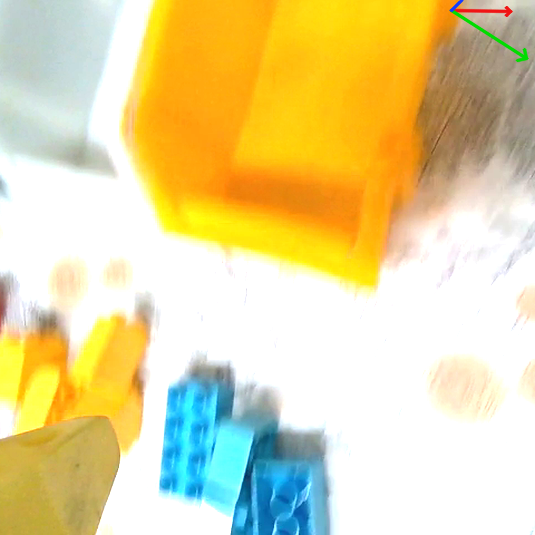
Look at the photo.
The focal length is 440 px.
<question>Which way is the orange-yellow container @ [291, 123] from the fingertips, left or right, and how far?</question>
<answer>left by 0.8 in</answer>
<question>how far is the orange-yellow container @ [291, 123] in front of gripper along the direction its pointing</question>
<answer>7.5 in</answer>
